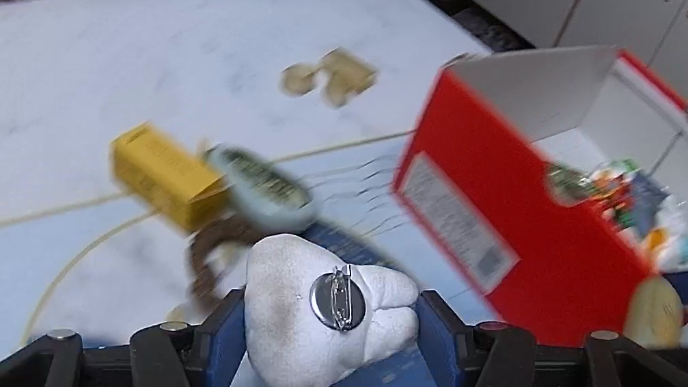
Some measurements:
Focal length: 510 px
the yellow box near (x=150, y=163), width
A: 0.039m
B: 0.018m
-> A
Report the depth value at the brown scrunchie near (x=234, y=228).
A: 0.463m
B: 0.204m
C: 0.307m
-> C
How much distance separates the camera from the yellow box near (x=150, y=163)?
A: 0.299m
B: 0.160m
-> A
